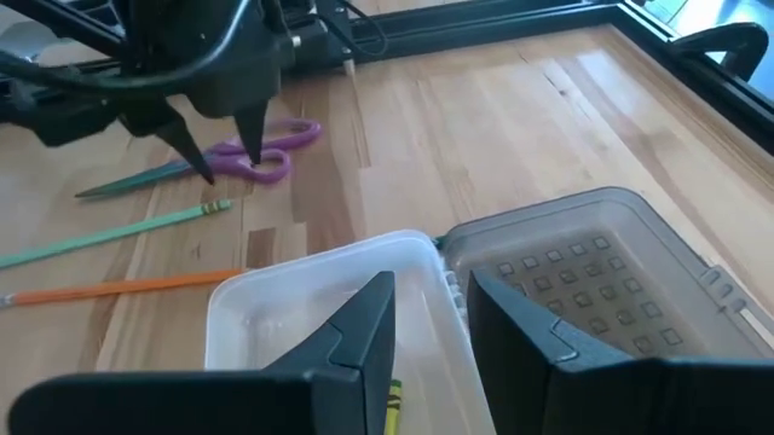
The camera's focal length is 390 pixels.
In a left-right flipped copy of this picture, which side would the dotted grey lid at pixel 584,251 be on relative to the orange pencil at pixel 28,297, left or right?

left

Looking from the camera, on which side of the orange pencil at pixel 28,297 would you fail to find the dotted grey lid at pixel 584,251, right or left?

left

